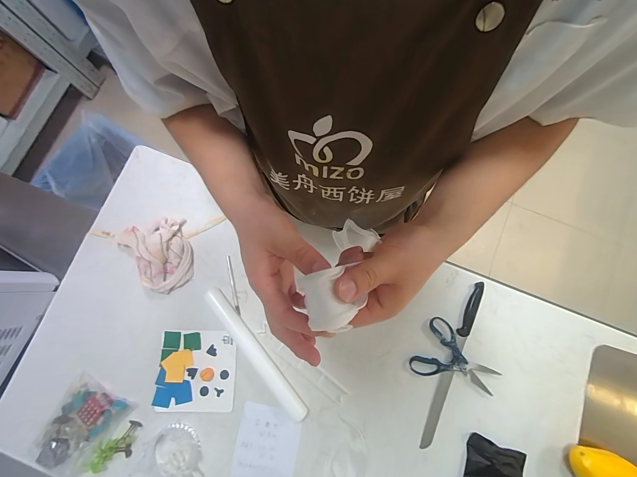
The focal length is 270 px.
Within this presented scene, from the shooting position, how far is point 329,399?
1.905ft

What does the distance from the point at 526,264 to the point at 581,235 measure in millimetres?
386

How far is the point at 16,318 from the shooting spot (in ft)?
1.906

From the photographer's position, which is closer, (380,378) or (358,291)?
(358,291)

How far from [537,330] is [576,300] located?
111.7 cm

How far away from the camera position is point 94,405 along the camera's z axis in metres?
0.553

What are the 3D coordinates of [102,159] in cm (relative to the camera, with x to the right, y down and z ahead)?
(-84.3, -30.7, 106.1)

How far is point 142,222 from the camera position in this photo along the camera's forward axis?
65.5 centimetres

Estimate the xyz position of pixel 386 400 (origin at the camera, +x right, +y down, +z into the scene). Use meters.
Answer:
(0.145, 0.345, 0.578)

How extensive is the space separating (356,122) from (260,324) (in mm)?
504

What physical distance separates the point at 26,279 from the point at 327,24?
2.579 ft

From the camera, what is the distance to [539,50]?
0.182 m

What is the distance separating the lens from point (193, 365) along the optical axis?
597 mm

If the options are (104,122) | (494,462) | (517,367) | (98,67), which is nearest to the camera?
(494,462)

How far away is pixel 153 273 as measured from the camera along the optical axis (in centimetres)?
60.2

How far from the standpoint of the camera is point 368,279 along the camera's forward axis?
22.0cm

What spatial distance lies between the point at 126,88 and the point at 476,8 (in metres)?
0.368

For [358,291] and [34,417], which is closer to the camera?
[358,291]

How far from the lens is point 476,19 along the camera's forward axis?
16.5 cm

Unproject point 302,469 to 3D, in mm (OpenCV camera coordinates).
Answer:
(-34, 483, 568)

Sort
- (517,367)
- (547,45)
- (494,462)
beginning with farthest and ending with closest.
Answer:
1. (517,367)
2. (494,462)
3. (547,45)

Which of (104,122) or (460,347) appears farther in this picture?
(104,122)

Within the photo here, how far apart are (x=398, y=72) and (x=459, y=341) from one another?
57.8 centimetres
